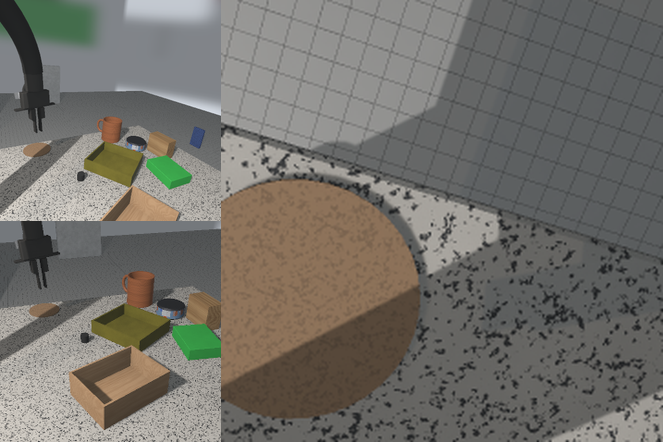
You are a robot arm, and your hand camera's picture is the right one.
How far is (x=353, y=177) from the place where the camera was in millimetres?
180

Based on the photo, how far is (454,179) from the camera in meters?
1.017

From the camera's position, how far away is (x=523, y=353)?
8.43 inches

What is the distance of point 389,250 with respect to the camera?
7.29 inches

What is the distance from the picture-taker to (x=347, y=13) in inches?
35.50

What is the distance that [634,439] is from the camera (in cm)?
23.7
